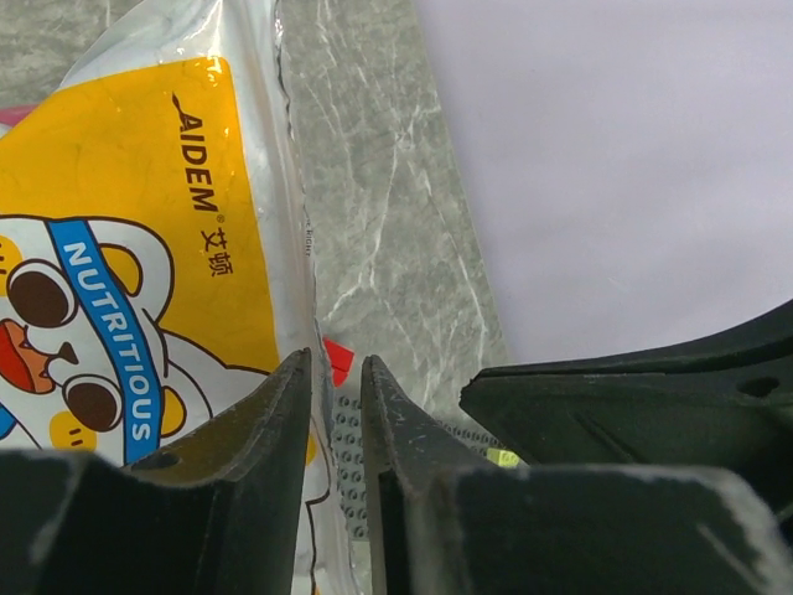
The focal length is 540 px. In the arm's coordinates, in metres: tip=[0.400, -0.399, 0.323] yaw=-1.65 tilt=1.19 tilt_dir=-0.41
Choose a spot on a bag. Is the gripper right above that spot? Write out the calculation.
Bag: at (91, 306)
Spot straight below the gripper: (238, 370)
Error right in the picture: about -0.045 m
Error up in the picture: about 0.022 m
Picture right, in the arm's axes = (cos(yaw), sin(yaw)) = (cos(-1.65), sin(-1.65)) = (-0.079, -0.997)
Picture up, in the arm's axes = (-sin(yaw), cos(yaw)) = (0.997, -0.079)
Move = error right * picture right + error up * picture up = -0.045 * (-0.079, -0.997) + 0.022 * (0.997, -0.079) = (0.025, 0.043) m
Goal = tip + move = (0.400, -0.399) + (0.025, 0.043) = (0.425, -0.356) m
Distance to move = sqrt(0.025^2 + 0.043^2) = 0.050 m
Lined up (within 0.02 m)? 0.050 >= 0.02, so no
